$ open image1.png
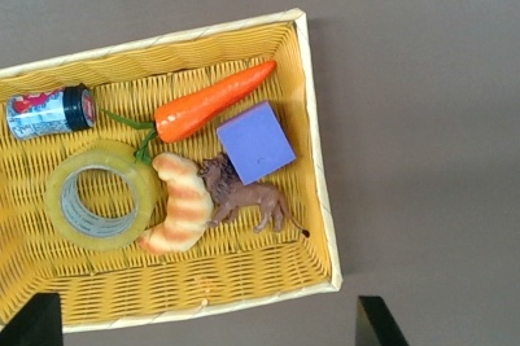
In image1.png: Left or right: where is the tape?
left
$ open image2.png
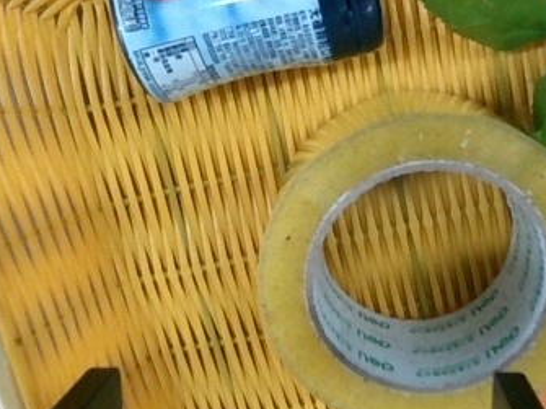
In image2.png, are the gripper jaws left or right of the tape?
left
